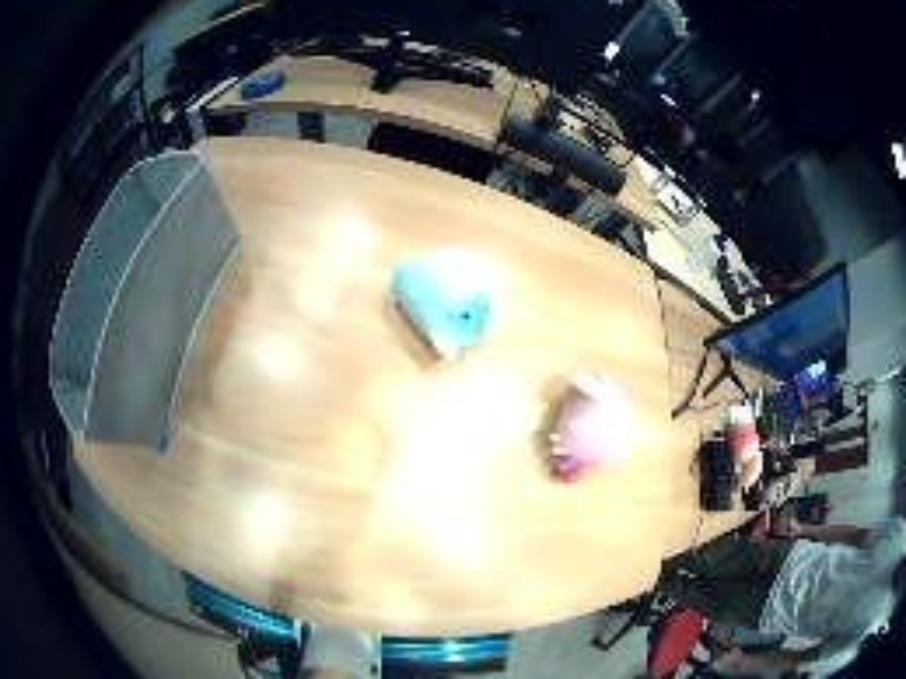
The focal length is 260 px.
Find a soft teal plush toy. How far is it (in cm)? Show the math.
Position in the image: (442, 288)
Edge pixels: (421, 257), (482, 338)
Span in pixels = sqrt((482 - 421)^2 + (338 - 257)^2) = 101 px
Actual span: about 11.7 cm
Depth = focal length * actual span / span in pixels = 260 * 11.7 / 101 = 30.1 cm
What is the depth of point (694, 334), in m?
0.674
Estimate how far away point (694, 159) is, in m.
1.035
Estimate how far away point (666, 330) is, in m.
0.615
